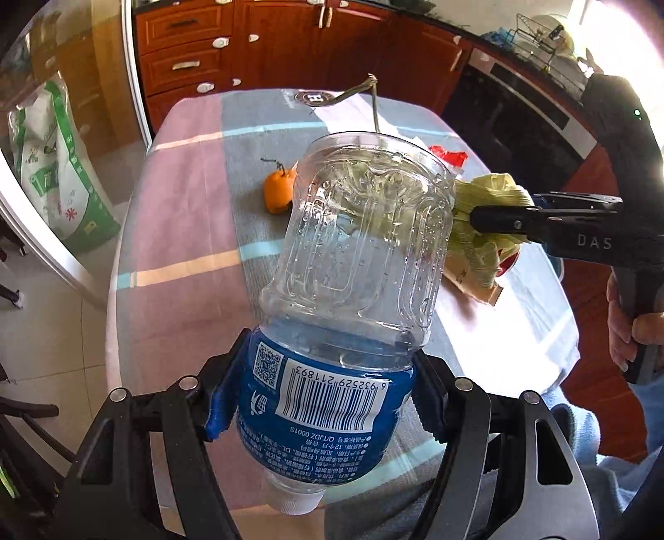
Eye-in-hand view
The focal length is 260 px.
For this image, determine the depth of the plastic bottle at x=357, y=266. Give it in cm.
8.8 centimetres.
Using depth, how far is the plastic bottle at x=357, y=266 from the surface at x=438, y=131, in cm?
50.2 centimetres.
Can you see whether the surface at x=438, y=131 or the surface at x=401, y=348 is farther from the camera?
The surface at x=438, y=131.
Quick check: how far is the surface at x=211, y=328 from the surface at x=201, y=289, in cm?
3.5 centimetres.
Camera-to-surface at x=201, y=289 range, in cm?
19.4 centimetres.
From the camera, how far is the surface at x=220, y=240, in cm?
22.0 centimetres.
